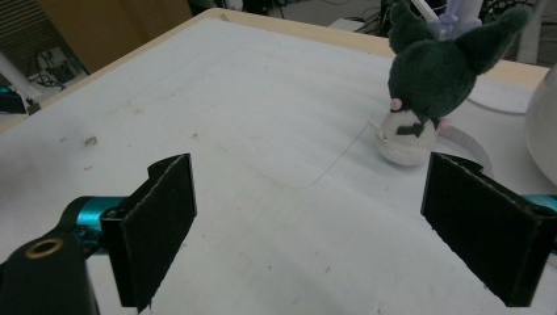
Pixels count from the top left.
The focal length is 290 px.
<question>Estimate depth: the plush toy @ (424, 84). Use a full sentence.</question>
<answer>The plush toy @ (424, 84) has a depth from the camera of 211 mm.</answer>
<question>At what distance from the camera does the spot at pixel (444, 180) appear? Use a full sentence.</question>
<answer>The spot at pixel (444, 180) sits 89 mm from the camera.</answer>
<question>Need depth of the spot at pixel (351, 24) from the camera. Use a full sentence.</question>
<answer>Seen from the camera, the spot at pixel (351, 24) lies at a depth of 1482 mm.</answer>
<question>What's the spatial distance between the spot at pixel (444, 180) and the plush toy @ (424, 84)? Use a full sentence.</question>
<answer>The Euclidean distance from the spot at pixel (444, 180) to the plush toy @ (424, 84) measures 148 mm.</answer>
<question>What is the depth value of the spot at pixel (518, 151)? Use a full sentence.</question>
<answer>In this image, the depth of the spot at pixel (518, 151) is roughly 234 mm.</answer>
